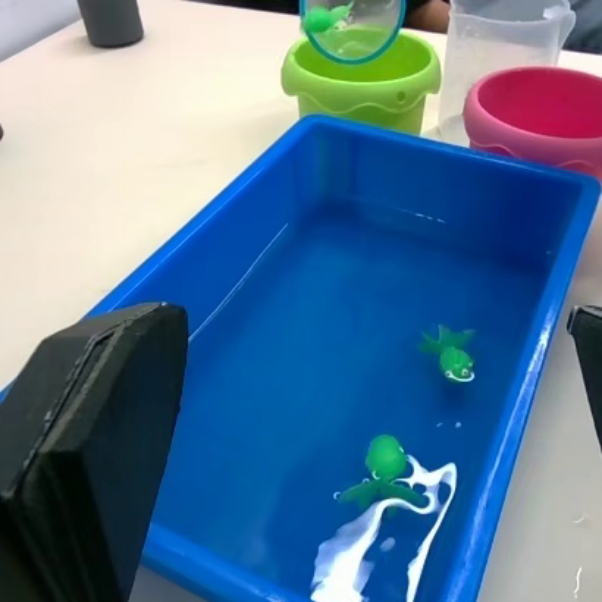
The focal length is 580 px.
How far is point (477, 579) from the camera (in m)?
0.178
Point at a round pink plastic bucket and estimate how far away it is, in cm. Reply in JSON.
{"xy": [549, 116], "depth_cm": 41.3}
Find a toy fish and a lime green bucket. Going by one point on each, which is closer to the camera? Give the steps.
Toy fish: pixel (455, 363), depth ≈ 30.2 cm
Lime green bucket: pixel (381, 91), depth ≈ 38.5 cm
Compare the depths: 30.2 < 38.5
Closer: toy fish
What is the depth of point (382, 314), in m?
0.341
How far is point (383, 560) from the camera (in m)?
0.241
